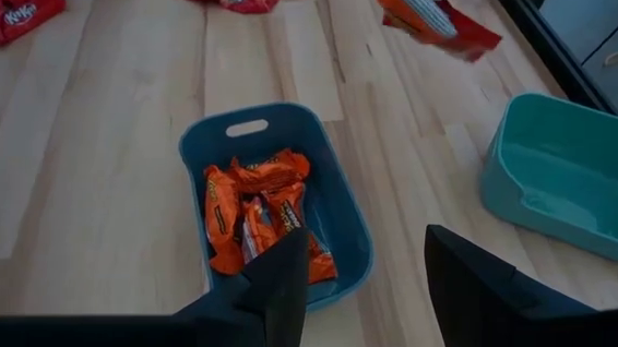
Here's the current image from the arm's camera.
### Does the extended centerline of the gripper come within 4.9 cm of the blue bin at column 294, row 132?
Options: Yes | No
Yes

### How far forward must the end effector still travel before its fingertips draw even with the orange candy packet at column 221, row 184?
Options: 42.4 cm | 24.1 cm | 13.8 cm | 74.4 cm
13.8 cm

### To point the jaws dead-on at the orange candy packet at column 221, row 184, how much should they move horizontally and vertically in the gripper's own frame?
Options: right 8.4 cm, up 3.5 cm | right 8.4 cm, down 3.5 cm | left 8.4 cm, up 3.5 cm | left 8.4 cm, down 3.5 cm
left 8.4 cm, down 3.5 cm

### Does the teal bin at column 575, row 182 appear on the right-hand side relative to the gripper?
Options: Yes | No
Yes

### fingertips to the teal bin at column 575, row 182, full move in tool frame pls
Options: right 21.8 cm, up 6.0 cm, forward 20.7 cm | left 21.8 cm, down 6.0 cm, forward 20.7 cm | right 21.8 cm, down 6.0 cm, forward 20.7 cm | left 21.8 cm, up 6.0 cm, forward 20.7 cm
right 21.8 cm, down 6.0 cm, forward 20.7 cm

